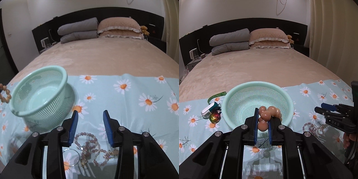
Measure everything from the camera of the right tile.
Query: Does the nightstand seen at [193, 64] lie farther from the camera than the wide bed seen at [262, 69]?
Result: Yes.
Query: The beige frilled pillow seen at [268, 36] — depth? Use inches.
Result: The camera is 45.1 inches from the beige frilled pillow seen at [268, 36].
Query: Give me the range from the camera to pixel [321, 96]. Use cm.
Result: Around 37.1 centimetres.
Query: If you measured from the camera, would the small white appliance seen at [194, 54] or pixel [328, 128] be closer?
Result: Pixel [328, 128], by the look of it.
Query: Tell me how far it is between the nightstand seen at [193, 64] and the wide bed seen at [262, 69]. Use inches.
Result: 54.6 inches
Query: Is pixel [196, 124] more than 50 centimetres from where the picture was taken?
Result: No.
